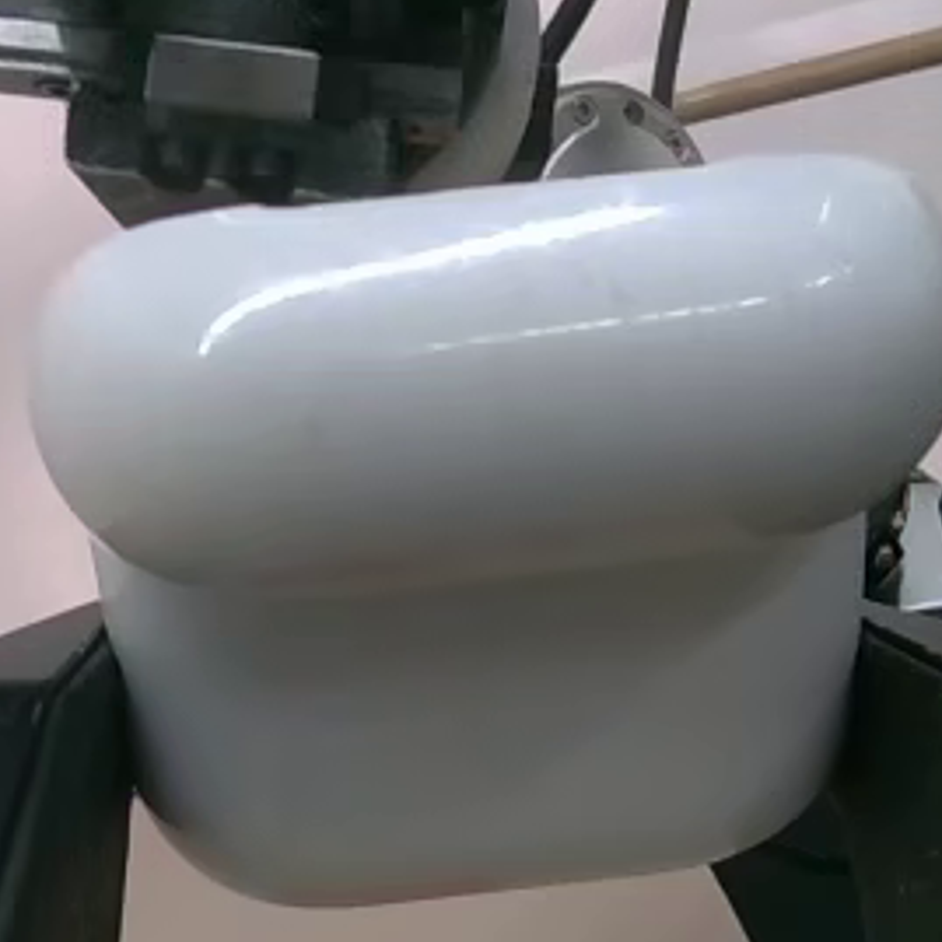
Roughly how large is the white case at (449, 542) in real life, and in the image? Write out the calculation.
Physical size ≈ 4.5 cm
Opposite edges: (100, 579), (880, 498)
Size in the image = √((880 − 100)² + (579 − 498)²) = 784 px
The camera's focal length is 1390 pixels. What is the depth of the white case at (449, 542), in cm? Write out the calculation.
Depth = focal length × physical size / size in the image = 1390 × 4.5 / 784 = 8.0 cm
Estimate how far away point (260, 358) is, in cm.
6.9
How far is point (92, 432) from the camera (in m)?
0.07
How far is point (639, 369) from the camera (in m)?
0.07
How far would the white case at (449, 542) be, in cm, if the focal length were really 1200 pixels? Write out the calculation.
Depth = focal length × physical size / size in the image = 1200 × 4.5 / 784 = 6.9 cm
